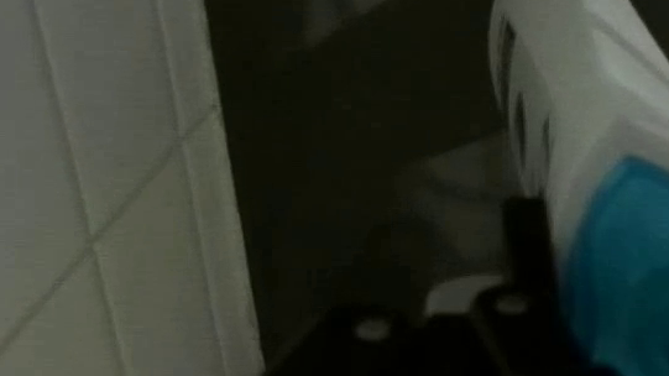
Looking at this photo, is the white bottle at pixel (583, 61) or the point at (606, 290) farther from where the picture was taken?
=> The white bottle at pixel (583, 61).
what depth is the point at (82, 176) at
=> Around 331 millimetres.
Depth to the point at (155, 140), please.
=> Around 381 millimetres.
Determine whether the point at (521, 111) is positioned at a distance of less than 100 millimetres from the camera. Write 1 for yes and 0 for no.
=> 0
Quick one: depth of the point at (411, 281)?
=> Around 453 millimetres.
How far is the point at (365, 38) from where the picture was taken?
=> Around 395 millimetres.
